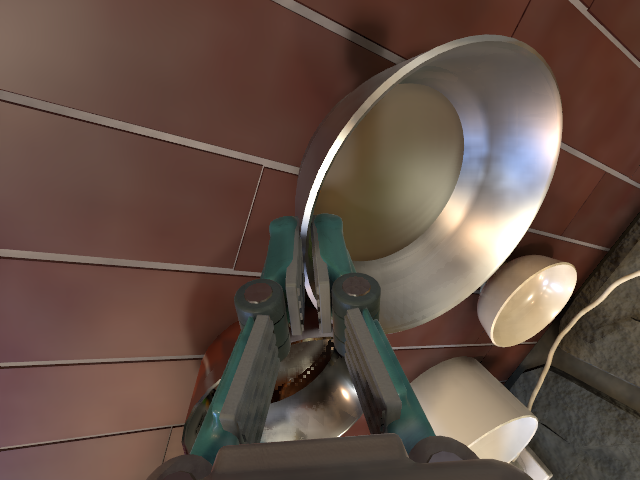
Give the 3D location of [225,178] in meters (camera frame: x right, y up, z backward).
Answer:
(-0.064, 0.042, -0.228)

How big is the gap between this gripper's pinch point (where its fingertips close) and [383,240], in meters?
0.091

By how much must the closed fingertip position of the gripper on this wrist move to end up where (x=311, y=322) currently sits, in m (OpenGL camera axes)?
(-0.002, -0.061, -0.142)

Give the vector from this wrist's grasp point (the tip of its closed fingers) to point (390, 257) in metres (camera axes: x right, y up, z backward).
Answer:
(0.052, -0.004, -0.088)

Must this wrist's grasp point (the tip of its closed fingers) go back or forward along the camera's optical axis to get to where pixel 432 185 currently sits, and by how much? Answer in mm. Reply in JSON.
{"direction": "forward", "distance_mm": 73}

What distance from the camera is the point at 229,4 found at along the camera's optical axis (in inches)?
7.13

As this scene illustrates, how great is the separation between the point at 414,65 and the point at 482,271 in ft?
0.466

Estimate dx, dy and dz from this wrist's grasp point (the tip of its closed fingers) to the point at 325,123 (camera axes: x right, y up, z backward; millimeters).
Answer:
(7, 57, -7)

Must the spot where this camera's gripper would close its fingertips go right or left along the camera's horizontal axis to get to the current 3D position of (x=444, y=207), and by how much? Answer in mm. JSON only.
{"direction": "right", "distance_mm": 88}

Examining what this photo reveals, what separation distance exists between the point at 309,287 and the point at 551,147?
0.472ft

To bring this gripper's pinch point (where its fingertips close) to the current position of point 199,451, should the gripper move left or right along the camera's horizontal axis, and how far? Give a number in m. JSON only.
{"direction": "left", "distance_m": 0.021}

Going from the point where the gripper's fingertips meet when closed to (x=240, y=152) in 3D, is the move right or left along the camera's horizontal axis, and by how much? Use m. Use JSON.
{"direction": "left", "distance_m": 0.048}

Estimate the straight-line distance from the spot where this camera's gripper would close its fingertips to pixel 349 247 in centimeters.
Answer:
7.3

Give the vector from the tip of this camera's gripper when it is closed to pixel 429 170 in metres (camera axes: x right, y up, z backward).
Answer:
(0.071, 0.049, -0.065)

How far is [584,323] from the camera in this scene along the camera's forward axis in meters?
0.495

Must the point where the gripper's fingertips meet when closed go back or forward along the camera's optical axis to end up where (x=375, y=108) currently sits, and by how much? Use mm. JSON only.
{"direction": "forward", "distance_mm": 28}

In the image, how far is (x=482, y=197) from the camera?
0.211m

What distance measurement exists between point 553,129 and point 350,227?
0.113 metres

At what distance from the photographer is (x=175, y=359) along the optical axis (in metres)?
0.291

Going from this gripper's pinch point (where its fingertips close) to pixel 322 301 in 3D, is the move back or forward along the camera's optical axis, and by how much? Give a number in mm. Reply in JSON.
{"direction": "back", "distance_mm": 27}
